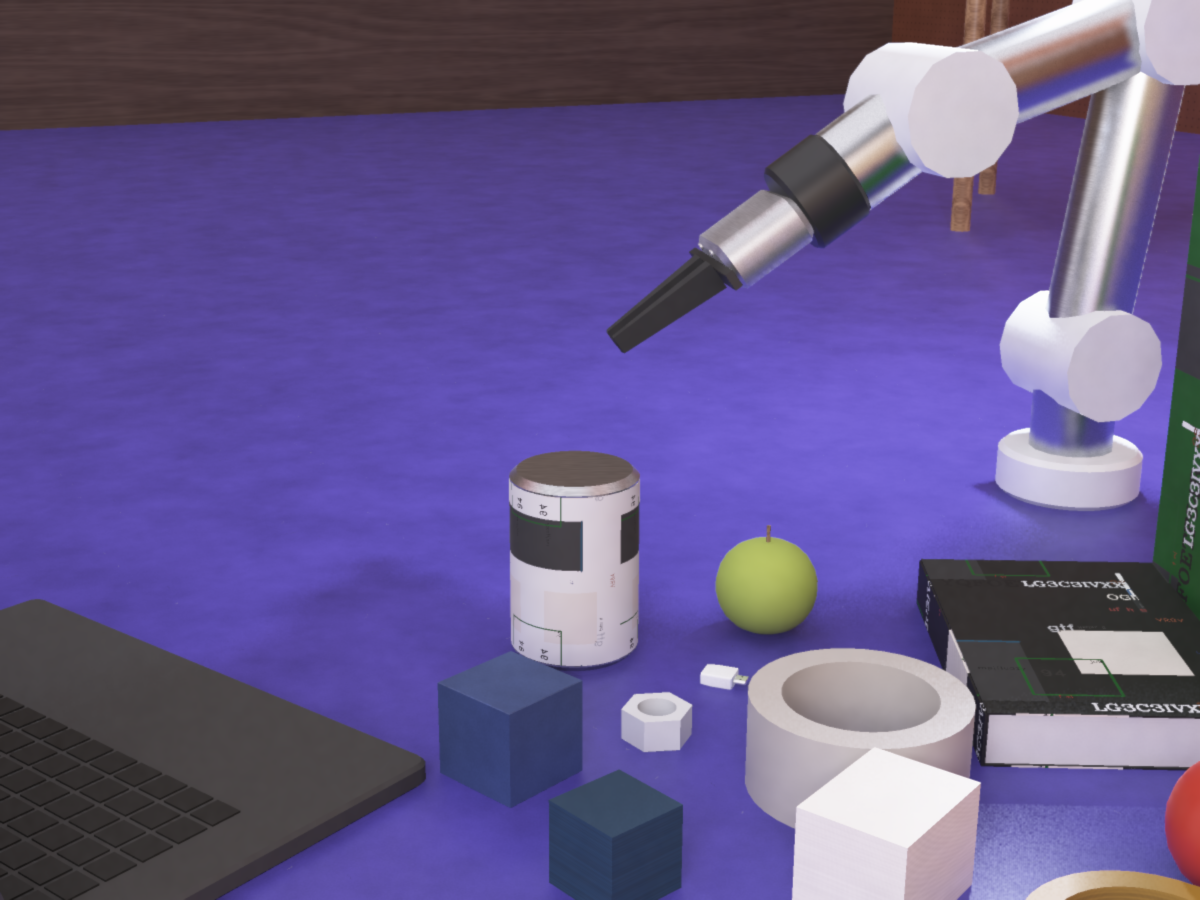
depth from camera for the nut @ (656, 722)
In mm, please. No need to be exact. roughly 812 millimetres
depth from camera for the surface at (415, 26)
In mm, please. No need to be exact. roughly 3828 millimetres
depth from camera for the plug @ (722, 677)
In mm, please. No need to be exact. roughly 884 millimetres
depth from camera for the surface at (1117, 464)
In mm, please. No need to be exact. roughly 1162 millimetres
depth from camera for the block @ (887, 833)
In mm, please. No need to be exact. roughly 648 millimetres
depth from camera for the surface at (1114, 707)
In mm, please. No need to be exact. roughly 801 millimetres
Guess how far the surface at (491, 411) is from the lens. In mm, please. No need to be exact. roughly 1409 millimetres
